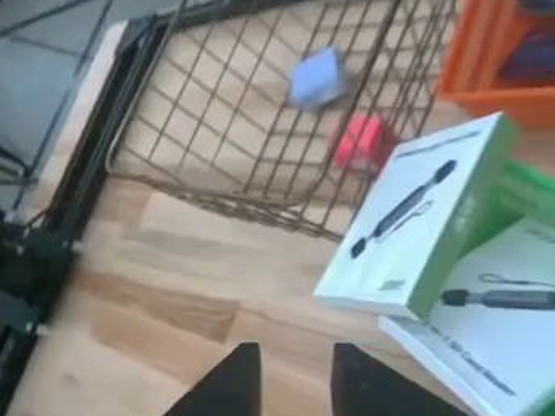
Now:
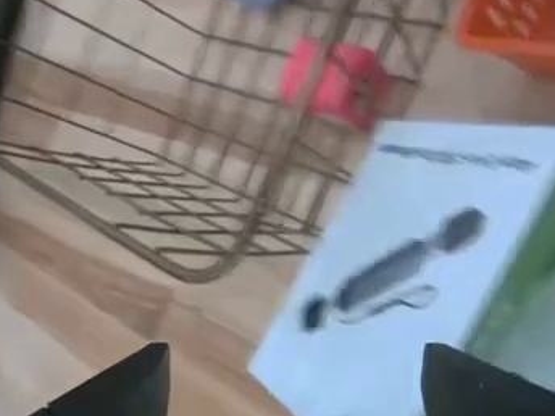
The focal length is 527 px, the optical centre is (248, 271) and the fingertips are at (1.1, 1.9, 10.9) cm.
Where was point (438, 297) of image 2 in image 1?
[433, 204]
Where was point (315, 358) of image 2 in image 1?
[361, 267]
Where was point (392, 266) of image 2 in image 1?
[405, 204]
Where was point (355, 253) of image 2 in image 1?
[382, 210]
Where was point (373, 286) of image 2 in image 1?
[394, 217]
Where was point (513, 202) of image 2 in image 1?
[471, 149]
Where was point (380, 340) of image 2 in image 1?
[402, 238]
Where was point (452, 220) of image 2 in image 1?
[439, 169]
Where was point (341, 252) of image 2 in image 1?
[373, 212]
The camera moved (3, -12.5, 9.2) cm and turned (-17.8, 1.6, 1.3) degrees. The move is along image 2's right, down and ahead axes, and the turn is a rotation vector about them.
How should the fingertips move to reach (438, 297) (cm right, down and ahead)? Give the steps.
In image 1: (433, 204)
Lens distortion: small
With the camera's turn undone = (433, 204) rotated by (17.8, -1.6, -1.3) degrees = (430, 22)
Disparity in y = 22 - 297 = -275 px
Pixels from centre = 22 - 271 = -249 px
Depth = (focal length * move down - pixels from centre * move ahead) / disparity = (527 * (-12.5) - (-249) * 9.2) / (-275) = (-6587.5 - (-2290.8)) / (-275) = -4296.7 / (-275) = 15.6 cm
Right of the camera = (x - centre x) * depth / focal length = (438 - 248) * 15.6 / 527 = 5.6 cm
Down from the camera = (y - centre y) * depth / focal length = (297 - 271) * 15.6 / 527 = 0.8 cm
From the fingertips = (right, down, depth) - fingertips = (5.6, 0.8, 15.6) - (1.1, 1.9, 10.9) = (4.5, -1.1, 4.7) cm
Between the fingers? no
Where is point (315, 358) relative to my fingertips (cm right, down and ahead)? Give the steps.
In image 1: (361, 267)
Lens distortion: small
With the camera's turn undone = (361, 267) rotated by (17.8, -1.6, -1.3) degrees = (349, 95)
Disparity in y = 95 - 358 = -263 px
Pixels from centre = 95 - 271 = -176 px
Depth = (focal length * move down - pixels from centre * move ahead) / disparity = (527 * (-12.5) - (-176) * 9.2) / (-263) = (-6587.5 - (-1619.2)) / (-263) = -4968.3 / (-263) = 18.9 cm
Right of the camera = (x - centre x) * depth / focal length = (315 - 248) * 18.9 / 527 = 2.4 cm
Down from the camera = (y - centre y) * depth / focal length = (358 - 271) * 18.9 / 527 = 3.1 cm
From the fingertips = (right, down, depth) - fingertips = (2.4, 3.1, 18.9) - (1.1, 1.9, 10.9) = (1.3, 1.2, 8.0) cm
Between the fingers? no
